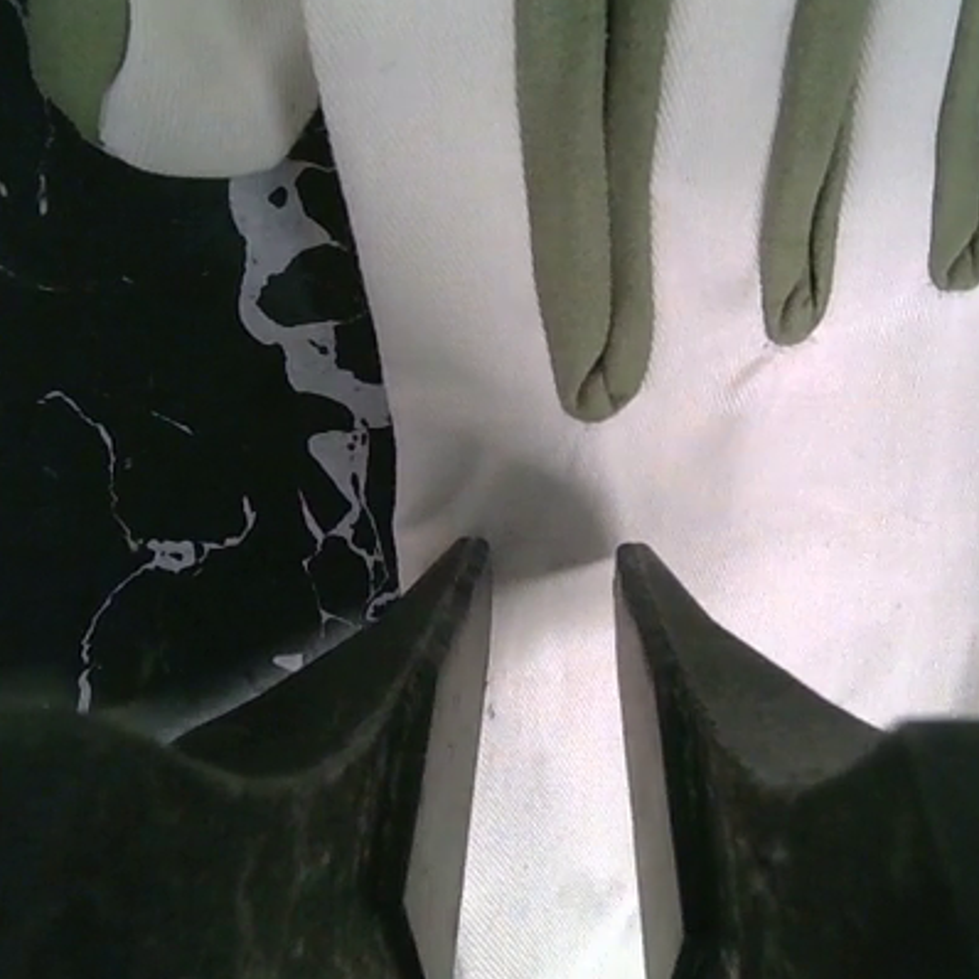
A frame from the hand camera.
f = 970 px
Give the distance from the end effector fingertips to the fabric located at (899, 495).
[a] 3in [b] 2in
a
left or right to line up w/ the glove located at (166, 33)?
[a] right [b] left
b
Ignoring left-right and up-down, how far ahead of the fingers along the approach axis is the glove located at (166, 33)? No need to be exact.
1in
